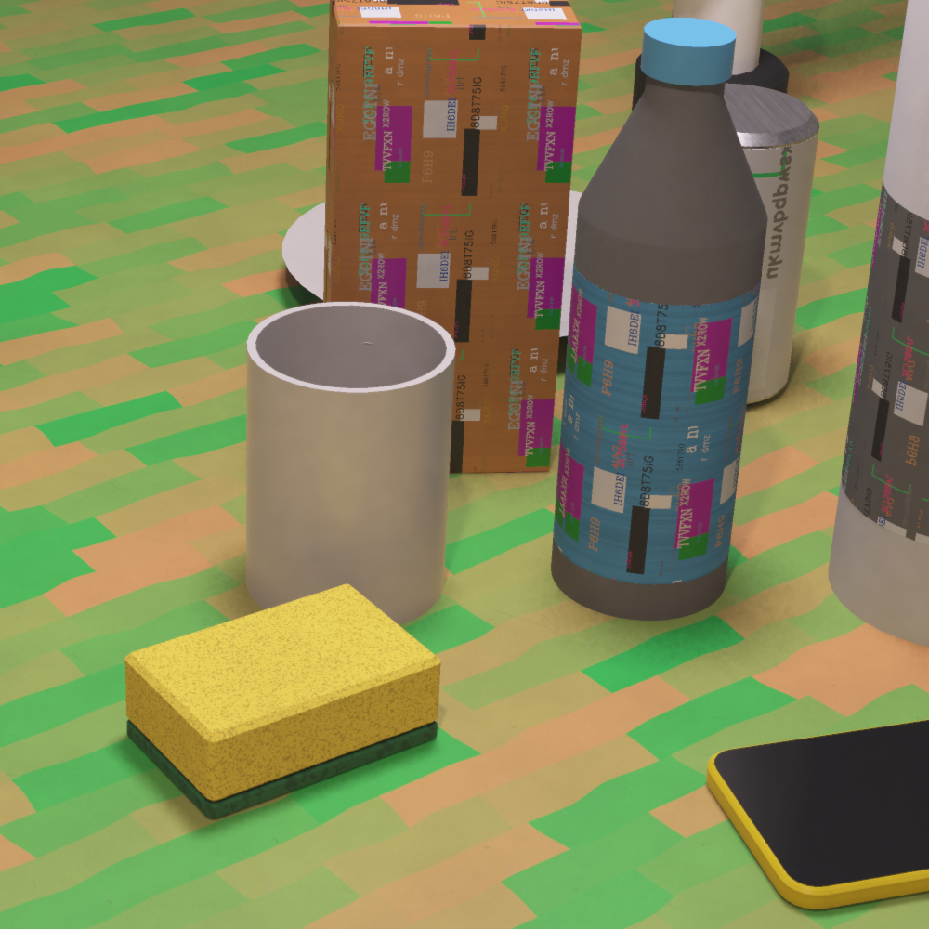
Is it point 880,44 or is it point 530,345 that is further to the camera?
point 880,44

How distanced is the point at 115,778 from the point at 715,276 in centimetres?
25.3

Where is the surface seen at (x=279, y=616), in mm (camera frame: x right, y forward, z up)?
(-60, 773, -49)

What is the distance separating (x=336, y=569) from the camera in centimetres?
81.3

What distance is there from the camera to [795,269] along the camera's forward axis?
972mm

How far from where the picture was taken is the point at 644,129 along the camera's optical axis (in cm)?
77.6

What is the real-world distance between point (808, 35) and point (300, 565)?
736 mm

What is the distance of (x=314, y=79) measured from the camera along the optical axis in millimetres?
1325

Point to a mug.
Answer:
[348,455]

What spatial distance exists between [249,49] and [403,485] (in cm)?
62.1

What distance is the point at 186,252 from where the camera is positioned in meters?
1.106

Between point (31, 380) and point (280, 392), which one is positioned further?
point (31, 380)

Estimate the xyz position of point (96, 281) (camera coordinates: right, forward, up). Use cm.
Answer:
(-16.7, 107.3, 8.3)

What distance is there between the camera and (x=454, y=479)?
0.925 m

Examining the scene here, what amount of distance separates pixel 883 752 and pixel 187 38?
0.762 metres

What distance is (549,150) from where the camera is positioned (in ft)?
2.850

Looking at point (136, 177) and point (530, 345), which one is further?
point (136, 177)

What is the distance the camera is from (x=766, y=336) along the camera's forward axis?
97.5 centimetres

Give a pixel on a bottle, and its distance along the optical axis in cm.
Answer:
(660, 342), 78.9 cm
